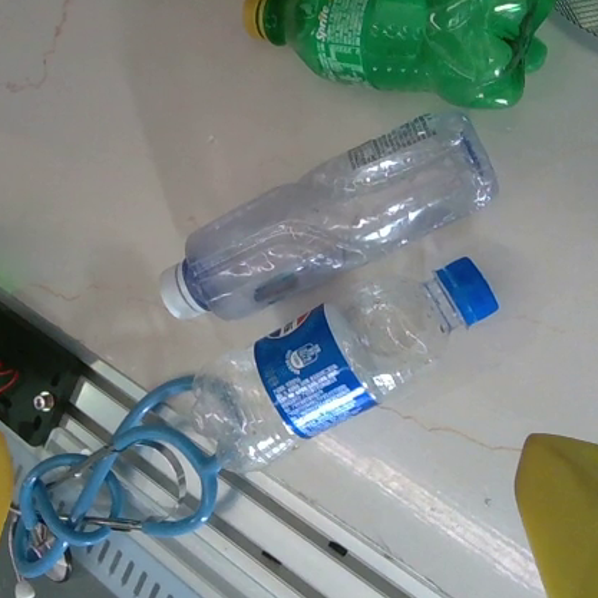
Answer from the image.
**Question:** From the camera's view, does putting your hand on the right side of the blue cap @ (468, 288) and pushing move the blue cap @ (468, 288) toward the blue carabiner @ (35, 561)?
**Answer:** yes

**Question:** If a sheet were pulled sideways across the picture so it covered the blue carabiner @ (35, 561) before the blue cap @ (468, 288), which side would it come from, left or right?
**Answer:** left

